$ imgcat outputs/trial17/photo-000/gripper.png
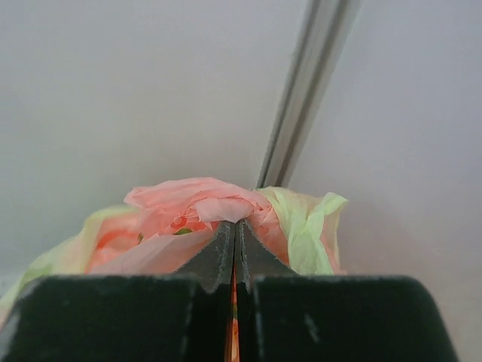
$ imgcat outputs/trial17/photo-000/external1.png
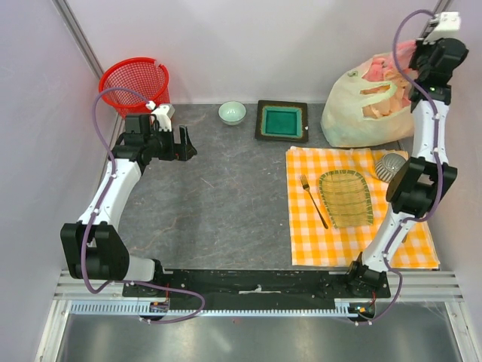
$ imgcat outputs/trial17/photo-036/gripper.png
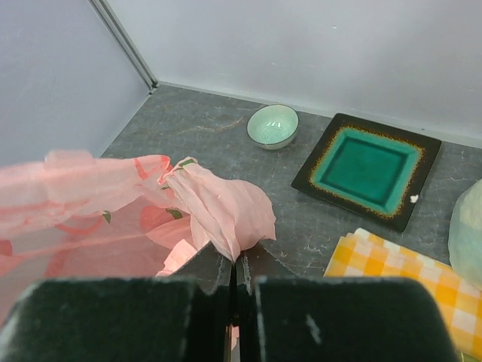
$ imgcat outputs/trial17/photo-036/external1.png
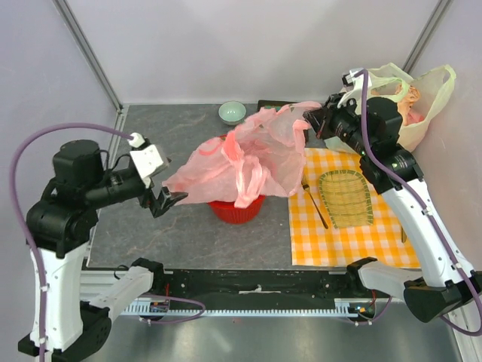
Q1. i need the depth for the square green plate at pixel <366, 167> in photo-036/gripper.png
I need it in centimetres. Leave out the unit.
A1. 56

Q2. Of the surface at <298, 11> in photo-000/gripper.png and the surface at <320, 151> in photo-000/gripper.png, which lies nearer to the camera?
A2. surface at <298, 11> in photo-000/gripper.png

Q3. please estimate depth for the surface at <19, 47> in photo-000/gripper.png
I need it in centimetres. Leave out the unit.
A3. 23

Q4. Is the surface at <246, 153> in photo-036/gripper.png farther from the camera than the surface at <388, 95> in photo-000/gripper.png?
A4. Yes.

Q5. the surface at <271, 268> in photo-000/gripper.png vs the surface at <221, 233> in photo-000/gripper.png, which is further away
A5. surface at <221, 233> in photo-000/gripper.png

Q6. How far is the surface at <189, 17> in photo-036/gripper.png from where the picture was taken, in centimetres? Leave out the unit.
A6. 67

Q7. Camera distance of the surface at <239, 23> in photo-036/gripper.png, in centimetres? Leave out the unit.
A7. 61

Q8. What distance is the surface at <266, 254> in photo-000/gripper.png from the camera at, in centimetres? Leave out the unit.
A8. 9

